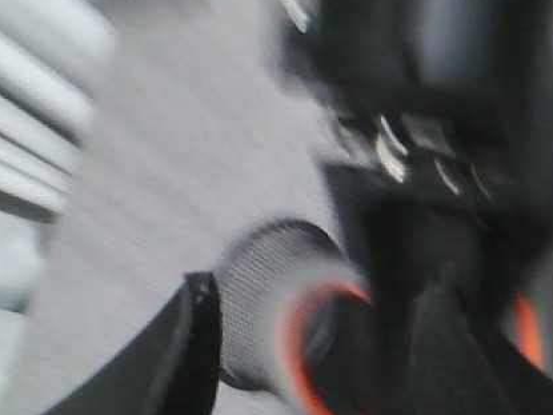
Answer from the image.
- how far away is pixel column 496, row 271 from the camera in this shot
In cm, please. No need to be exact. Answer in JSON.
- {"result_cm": 16}
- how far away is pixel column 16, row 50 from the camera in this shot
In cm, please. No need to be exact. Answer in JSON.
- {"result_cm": 68}
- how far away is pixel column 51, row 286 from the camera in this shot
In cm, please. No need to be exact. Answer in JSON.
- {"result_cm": 63}
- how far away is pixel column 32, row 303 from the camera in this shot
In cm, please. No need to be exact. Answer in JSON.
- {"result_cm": 64}
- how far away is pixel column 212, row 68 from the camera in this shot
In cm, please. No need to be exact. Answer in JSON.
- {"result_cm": 66}
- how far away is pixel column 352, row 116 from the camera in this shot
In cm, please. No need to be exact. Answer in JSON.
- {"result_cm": 17}
